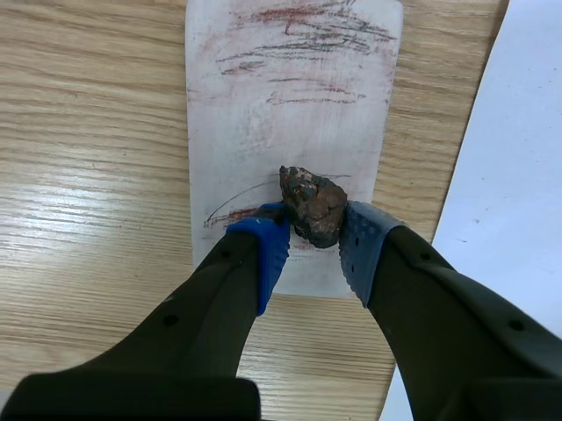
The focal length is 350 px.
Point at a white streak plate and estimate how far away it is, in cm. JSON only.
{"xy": [290, 132], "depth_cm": 11.8}
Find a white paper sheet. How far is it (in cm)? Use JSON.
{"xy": [518, 132], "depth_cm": 11.5}
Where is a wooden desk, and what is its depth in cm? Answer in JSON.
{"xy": [89, 158], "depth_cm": 12.3}
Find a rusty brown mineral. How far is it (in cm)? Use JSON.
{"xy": [313, 206], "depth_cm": 13.3}
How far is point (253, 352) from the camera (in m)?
0.160
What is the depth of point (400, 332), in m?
0.108
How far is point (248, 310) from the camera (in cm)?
11.2
